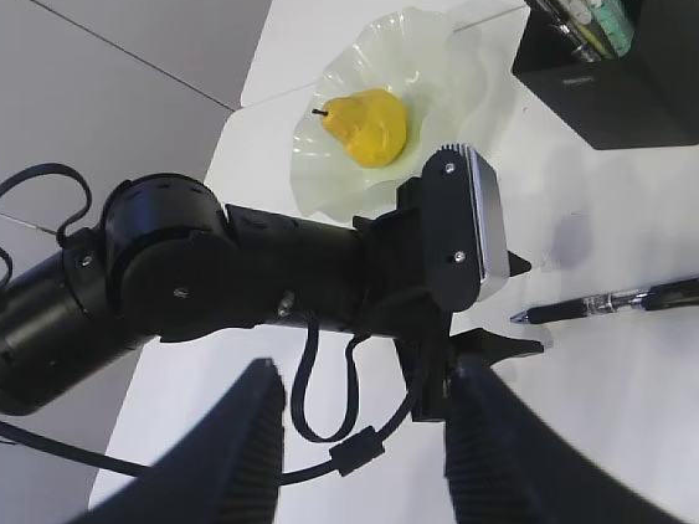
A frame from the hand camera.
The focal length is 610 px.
Question: Tell me the distance from the camera to pixel (245, 90). In m, please. Round it.
Answer: 0.94

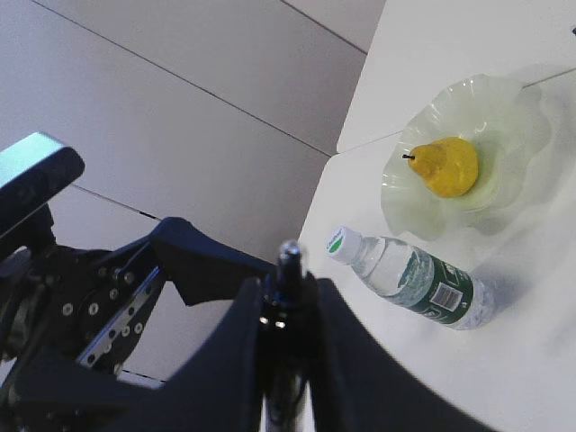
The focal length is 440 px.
Question: Tell me the distance from the camera to pixel (537, 136). In m, please. Round it.
Answer: 0.48

